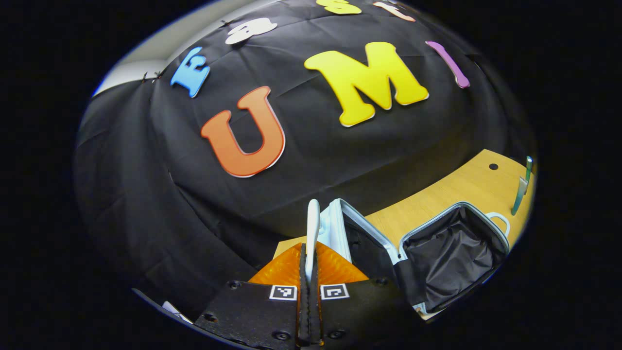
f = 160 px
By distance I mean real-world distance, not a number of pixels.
the spot at pixel column 329, row 130 ↔ the spot at pixel column 276, row 143 distance: 17.1 cm.
distance camera to the spot at pixel column 276, row 143: 46.5 cm.
the spot at pixel column 232, row 189 z distance from camera: 53.3 cm.
the spot at pixel column 215, row 201 depth: 54.4 cm.
the spot at pixel column 285, row 163 z-depth: 48.3 cm.
the spot at pixel column 342, row 152 depth value: 44.9 cm.
the spot at pixel column 329, row 130 depth (from camera): 43.0 cm.
